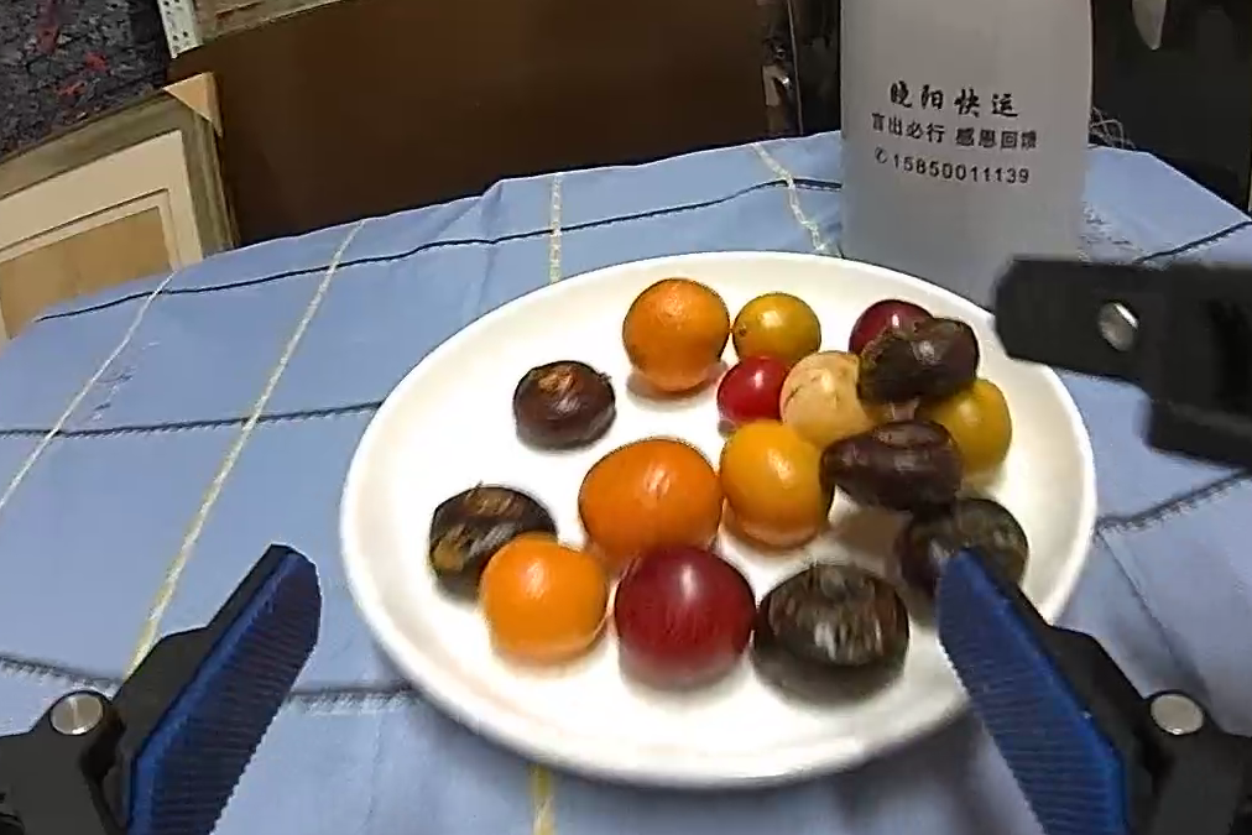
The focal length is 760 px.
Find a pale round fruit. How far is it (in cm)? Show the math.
Position in the image: (823, 395)
Endpoints: (781, 411), (857, 392)
Size in the image = sqrt((857 - 781)**2 + (411 - 392)**2) = 78 px
Physical size ~ 2.7 cm
Depth = focal length * physical size / size in the image = 760 * 2.7 / 78 = 26.3 cm
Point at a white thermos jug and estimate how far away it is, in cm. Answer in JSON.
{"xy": [965, 22], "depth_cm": 29.4}
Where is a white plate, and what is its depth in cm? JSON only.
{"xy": [1046, 419], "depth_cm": 24.1}
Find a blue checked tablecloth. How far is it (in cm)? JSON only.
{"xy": [141, 395], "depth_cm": 39.1}
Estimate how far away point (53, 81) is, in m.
1.001
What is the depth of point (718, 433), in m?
0.294
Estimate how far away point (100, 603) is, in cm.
25.0
